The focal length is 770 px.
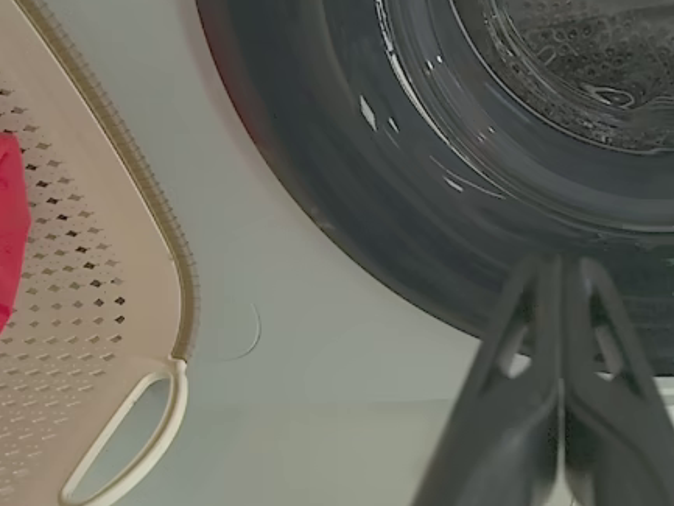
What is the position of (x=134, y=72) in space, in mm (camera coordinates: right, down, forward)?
(-116, -107, 493)

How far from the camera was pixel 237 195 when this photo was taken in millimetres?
527

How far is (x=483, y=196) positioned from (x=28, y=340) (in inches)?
10.71

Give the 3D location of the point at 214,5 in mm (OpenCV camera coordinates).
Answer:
(-59, -120, 392)

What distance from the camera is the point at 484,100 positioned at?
17.57 inches

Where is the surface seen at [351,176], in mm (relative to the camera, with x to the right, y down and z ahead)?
(8, -41, 436)

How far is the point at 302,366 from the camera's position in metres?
0.608

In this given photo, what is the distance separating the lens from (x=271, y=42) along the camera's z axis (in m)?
0.405

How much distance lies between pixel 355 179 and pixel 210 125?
111 mm

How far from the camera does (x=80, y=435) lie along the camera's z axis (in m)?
0.461

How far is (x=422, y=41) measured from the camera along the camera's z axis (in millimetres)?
428

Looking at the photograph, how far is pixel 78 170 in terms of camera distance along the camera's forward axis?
49.4 cm

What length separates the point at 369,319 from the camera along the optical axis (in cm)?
55.9

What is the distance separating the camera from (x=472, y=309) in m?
0.444
